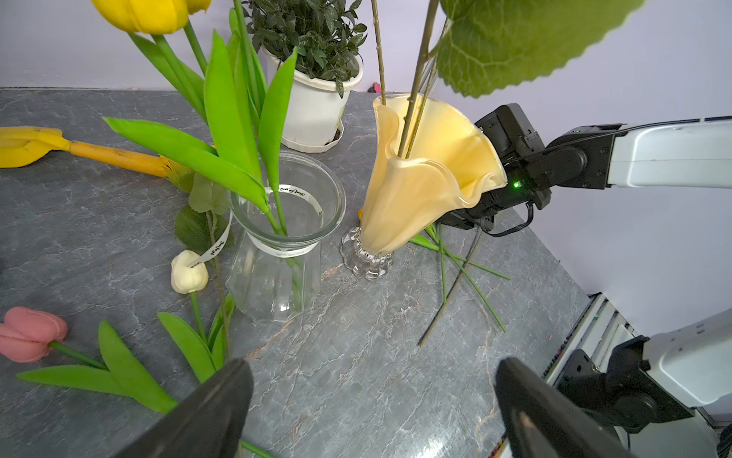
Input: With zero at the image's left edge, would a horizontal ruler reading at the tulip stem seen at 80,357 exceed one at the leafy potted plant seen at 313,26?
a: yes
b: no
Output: b
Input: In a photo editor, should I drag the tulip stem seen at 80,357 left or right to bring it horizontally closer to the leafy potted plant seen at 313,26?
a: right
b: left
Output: a
